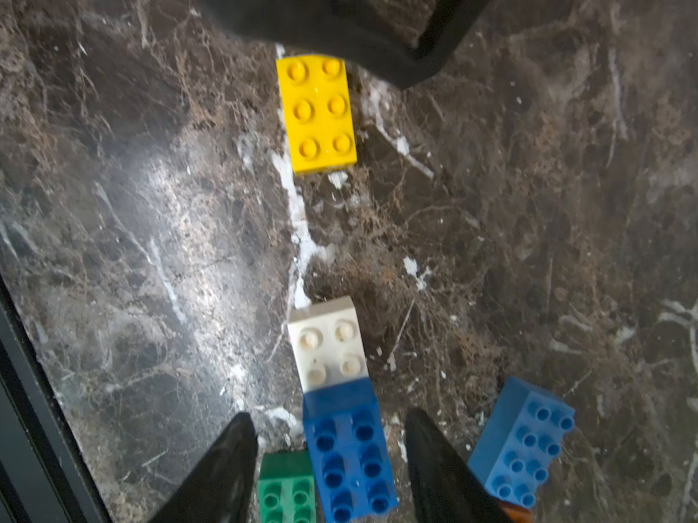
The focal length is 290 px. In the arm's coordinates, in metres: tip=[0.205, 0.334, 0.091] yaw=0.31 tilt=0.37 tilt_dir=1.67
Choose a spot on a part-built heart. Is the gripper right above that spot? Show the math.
Part-built heart: pixel (329, 349)
Going straight down, the gripper lands at: (323, 371)
Error right in the picture ≈ 0.003 m
Error up in the picture ≈ 0.009 m
Picture right, in the arm's axes = (cos(yaw), sin(yaw)) = (cos(0.31), sin(0.31)) = (0.952, 0.305)
Picture up, in the arm's axes = (-sin(yaw), cos(yaw)) = (-0.305, 0.952)
Move = error right × picture right + error up × picture up = 0.003 × (0.952, 0.305) + 0.009 × (-0.305, 0.952) = (0.000, 0.009) m
Goal = tip + move = (0.205, 0.334) + (0.000, 0.009) = (0.205, 0.343) m
Distance to move = √(0.000² + 0.009²) = 0.009 m
Lined up (within 0.02 m)? 0.009 < 0.02, so yes
